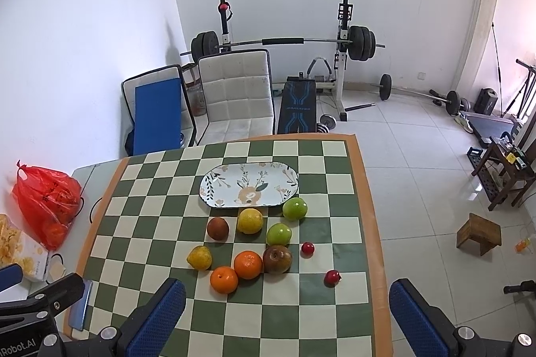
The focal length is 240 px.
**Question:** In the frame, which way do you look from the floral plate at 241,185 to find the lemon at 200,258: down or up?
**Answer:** down

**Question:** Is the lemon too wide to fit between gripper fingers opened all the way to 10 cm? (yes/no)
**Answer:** no

